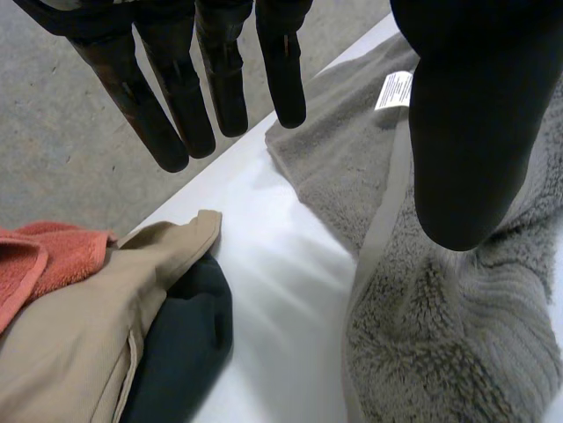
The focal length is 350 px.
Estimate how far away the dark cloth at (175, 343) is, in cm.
21.8
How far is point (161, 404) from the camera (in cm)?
18.3
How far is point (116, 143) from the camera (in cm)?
56.6
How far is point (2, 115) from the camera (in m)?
0.49
